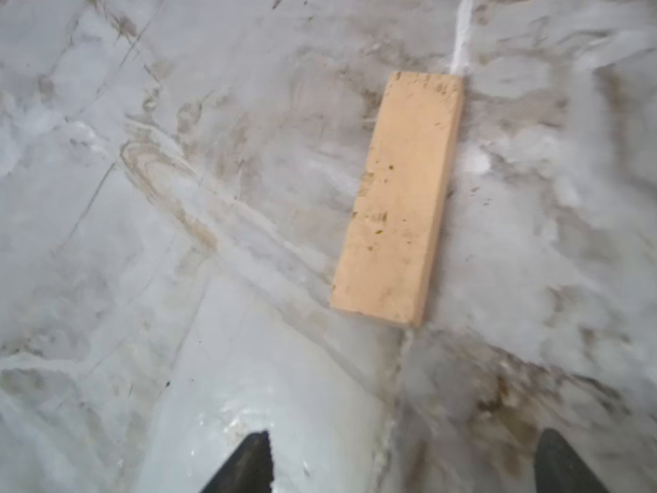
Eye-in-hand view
what depth is the surface at [474, 248] at The depth is 148 millimetres.
Along the viewing direction, how far away is the surface at [218, 95]? Roughly 212 millimetres.
How far would I have to move to get from the surface at [0, 311] to the surface at [168, 361] in a straight line? Estimated: 85 millimetres.
Along the viewing direction, how far away is the surface at [221, 373]? It's 166 millimetres away.
Can you tell how far the surface at [461, 135] is from the camera? That's 163 millimetres.
hey which is further back, the surface at [99, 390] or the surface at [0, 311] The surface at [0, 311], by depth.
